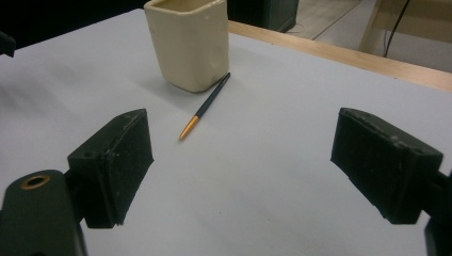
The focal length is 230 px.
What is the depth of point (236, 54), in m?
0.403
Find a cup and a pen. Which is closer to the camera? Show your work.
Cup: pixel (187, 22), depth ≈ 25.1 cm
Pen: pixel (223, 80), depth ≈ 33.8 cm
Depths: 25.1 < 33.8
Answer: cup
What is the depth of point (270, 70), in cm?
36.2
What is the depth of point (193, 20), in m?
0.251
